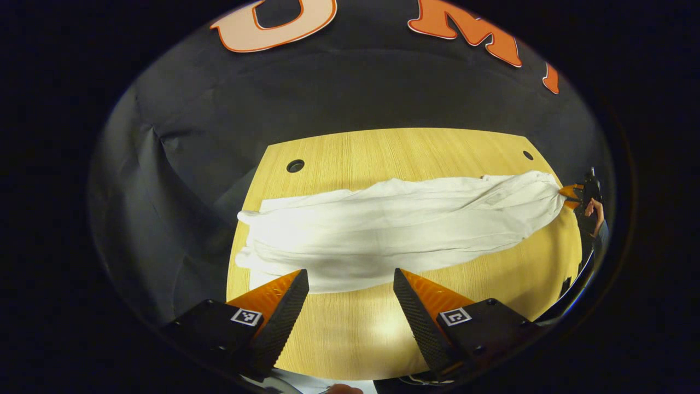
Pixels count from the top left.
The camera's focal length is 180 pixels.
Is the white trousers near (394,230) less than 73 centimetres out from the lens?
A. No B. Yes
B. Yes
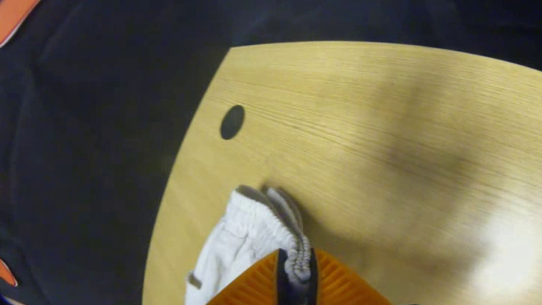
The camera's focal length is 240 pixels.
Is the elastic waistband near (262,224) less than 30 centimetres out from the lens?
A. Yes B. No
A. Yes
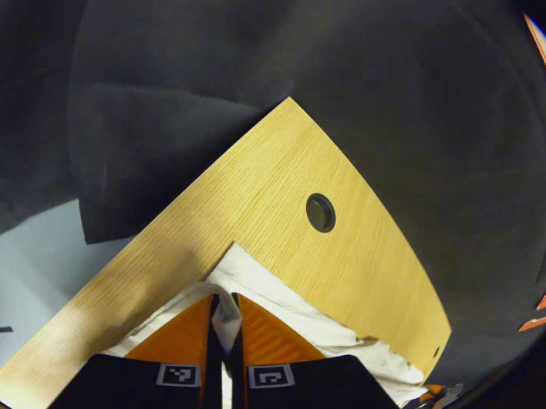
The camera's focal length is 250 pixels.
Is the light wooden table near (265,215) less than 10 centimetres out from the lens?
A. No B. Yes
A. No
